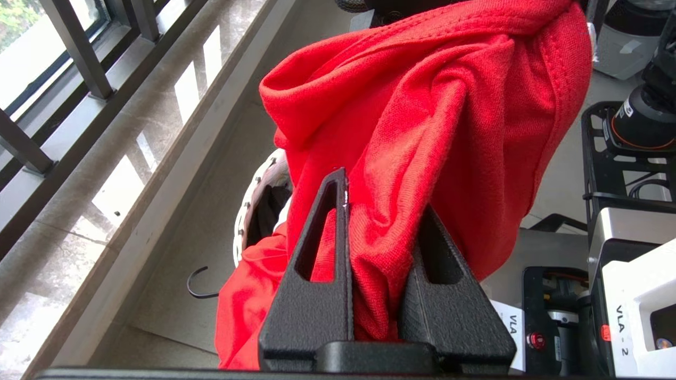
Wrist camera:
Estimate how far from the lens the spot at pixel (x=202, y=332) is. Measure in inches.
27.6 inches

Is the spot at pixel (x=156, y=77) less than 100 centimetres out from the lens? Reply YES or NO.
YES

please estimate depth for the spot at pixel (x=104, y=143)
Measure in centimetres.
52.2 centimetres

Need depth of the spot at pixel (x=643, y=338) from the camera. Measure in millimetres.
413 millimetres

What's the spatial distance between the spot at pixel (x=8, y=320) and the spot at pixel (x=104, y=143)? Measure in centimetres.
25.5 centimetres

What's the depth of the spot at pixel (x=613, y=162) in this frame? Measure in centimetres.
56.4 centimetres

